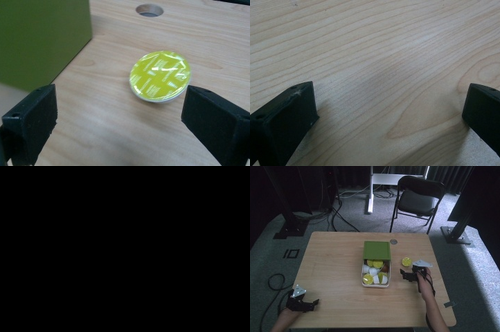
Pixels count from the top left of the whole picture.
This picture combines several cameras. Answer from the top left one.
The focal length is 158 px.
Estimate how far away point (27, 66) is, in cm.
14.4
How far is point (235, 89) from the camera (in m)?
0.171
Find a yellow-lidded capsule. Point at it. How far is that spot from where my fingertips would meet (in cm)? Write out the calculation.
Where the fingertips would meet: at (116, 95), depth ~ 11.2 cm
Yellow-lidded capsule: at (160, 76), depth ~ 15.9 cm
Forward = object depth - fingertip depth = 15.9 - 11.2 = 4.7 cm
Right of the fingertips ~ 4.9 cm
Down from the fingertips ~ -1.7 cm
Straight-line distance = sqrt(forward**2 + right**2 + down**2) = sqrt(4.7**2 + 4.9**2 + (-1.7)**2) = 7.0 cm
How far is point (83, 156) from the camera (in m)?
0.134
